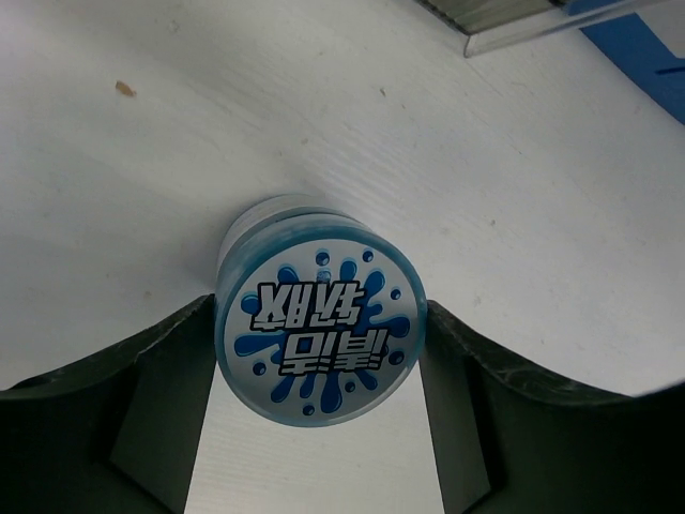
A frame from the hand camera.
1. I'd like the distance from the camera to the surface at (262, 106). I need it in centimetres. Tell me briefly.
That's 17.3 cm.
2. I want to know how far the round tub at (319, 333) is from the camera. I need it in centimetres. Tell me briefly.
It's about 12.5 cm away.
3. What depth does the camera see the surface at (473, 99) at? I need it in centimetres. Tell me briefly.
Estimated at 20.7 cm.
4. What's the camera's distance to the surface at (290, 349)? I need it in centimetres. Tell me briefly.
Roughly 12.5 cm from the viewpoint.
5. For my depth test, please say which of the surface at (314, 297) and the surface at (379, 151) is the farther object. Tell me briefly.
The more distant is the surface at (379, 151).
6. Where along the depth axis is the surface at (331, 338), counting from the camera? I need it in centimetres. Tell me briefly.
The surface at (331, 338) sits about 12.7 cm away.
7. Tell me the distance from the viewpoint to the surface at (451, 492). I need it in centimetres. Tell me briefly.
10.5 cm, roughly.
